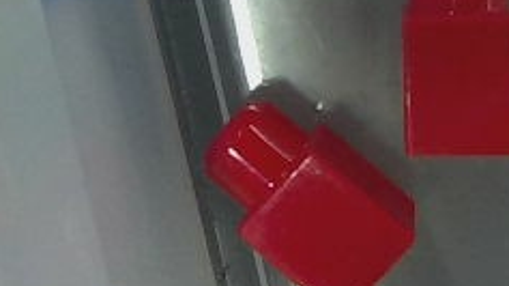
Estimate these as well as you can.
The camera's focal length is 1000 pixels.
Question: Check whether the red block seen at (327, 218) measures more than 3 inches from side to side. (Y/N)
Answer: N

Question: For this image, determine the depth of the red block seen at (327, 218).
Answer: 10.3 inches

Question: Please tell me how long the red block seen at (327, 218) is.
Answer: 2.2 inches

